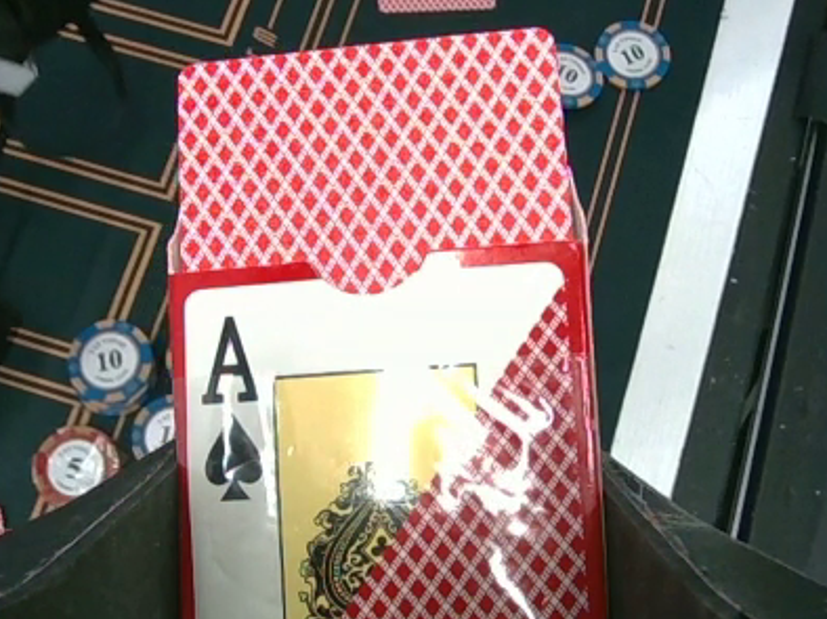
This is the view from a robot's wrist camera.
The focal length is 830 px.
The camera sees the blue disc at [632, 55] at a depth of 0.436 metres.
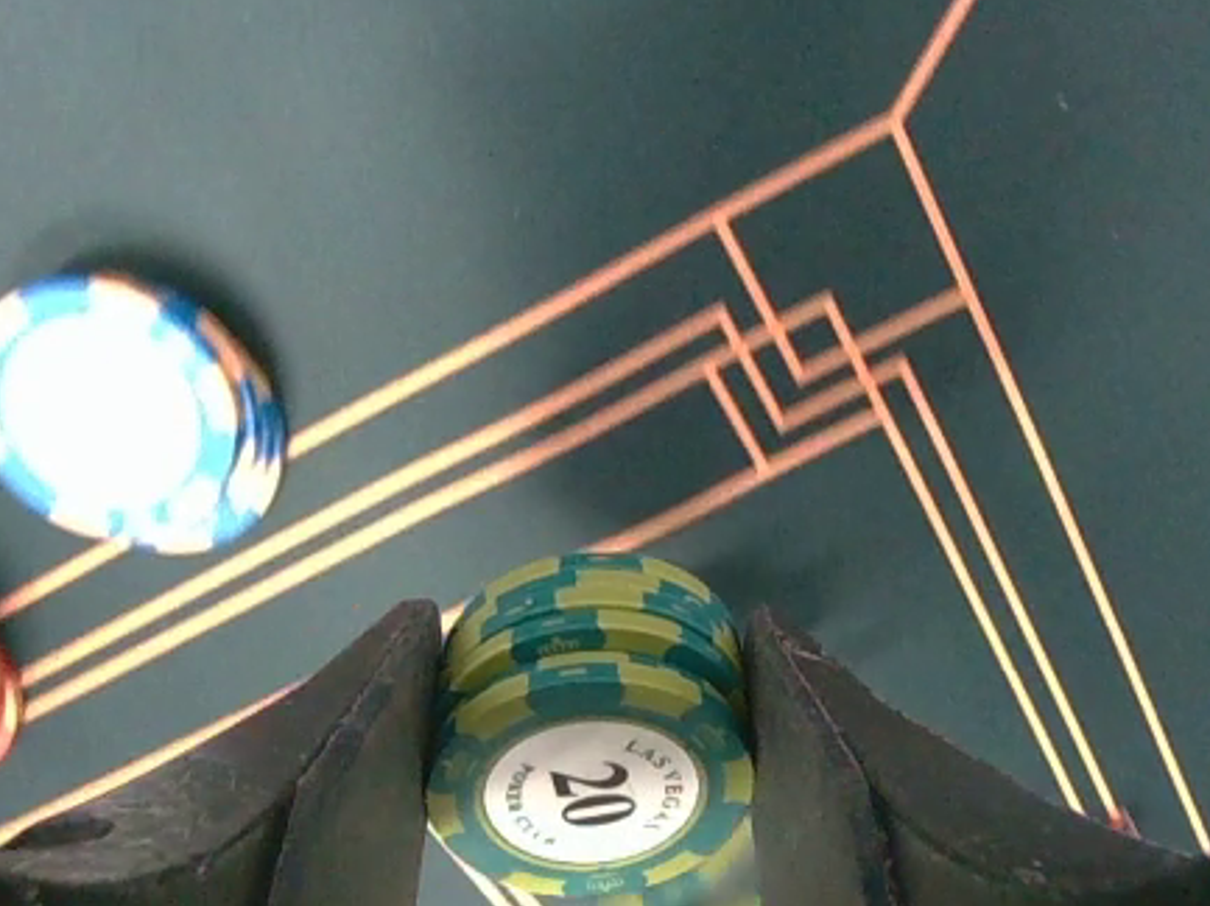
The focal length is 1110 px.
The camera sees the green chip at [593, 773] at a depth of 0.127 metres.
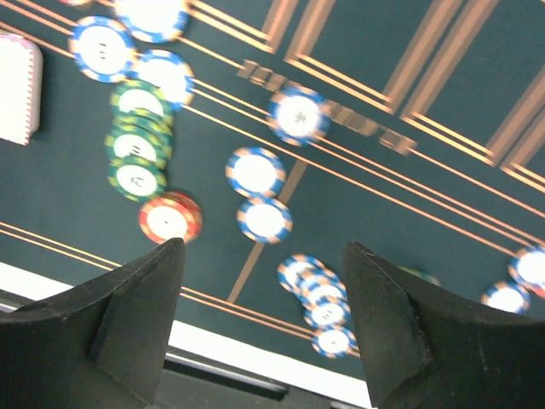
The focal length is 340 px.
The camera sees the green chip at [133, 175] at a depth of 0.242 metres.
